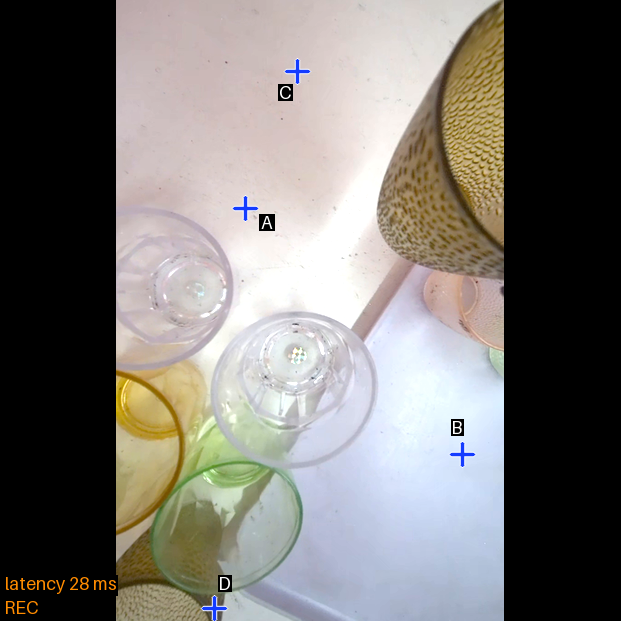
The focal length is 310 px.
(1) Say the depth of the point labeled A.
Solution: 9.9 in
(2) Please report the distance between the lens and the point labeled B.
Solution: 10.9 in
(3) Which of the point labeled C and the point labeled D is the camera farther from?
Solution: the point labeled C
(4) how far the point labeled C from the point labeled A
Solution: 5.1 in
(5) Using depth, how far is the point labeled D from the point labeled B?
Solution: 7.7 in
